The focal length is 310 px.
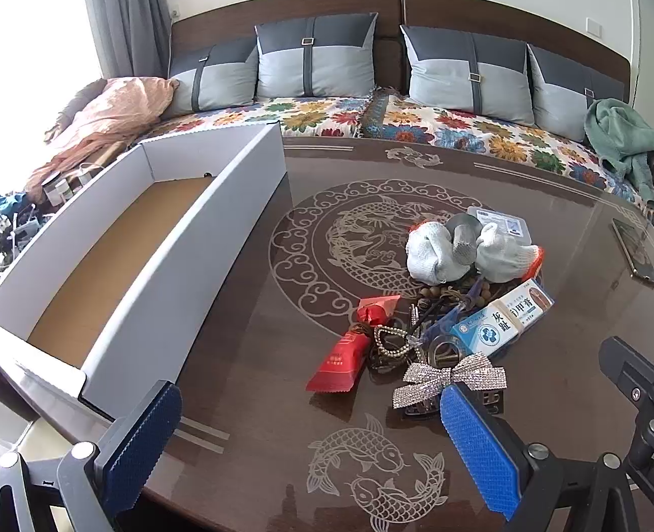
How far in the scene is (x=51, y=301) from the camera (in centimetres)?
34.9

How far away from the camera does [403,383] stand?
25.7cm

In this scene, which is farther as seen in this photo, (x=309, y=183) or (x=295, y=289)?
(x=309, y=183)

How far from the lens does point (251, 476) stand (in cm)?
20.1

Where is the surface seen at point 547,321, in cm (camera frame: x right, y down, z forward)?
(25.8, 5.7, 29.0)

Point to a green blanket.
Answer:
[629, 146]

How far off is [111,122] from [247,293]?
4.146 feet

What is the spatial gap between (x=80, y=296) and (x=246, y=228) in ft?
0.91

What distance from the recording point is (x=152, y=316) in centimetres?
22.9

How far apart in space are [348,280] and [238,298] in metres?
0.13

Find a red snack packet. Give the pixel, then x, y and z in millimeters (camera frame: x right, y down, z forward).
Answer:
[342,358], at (13, 74, 243)

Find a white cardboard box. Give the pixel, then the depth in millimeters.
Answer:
[196,227], 290 millimeters

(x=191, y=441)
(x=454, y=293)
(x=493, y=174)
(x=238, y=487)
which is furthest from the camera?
(x=493, y=174)

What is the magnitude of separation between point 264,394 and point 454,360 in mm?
173

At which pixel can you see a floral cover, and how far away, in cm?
[417, 126], 92.2 cm

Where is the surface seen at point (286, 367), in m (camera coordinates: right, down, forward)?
(-0.037, 0.094, 0.275)

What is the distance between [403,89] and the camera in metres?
1.27

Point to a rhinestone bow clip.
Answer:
(450, 381)

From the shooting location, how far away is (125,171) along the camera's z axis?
0.50 m

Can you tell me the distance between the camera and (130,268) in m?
0.39

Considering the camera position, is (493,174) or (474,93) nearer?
(493,174)

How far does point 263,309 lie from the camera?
0.33 m

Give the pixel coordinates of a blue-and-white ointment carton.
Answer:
(503,323)
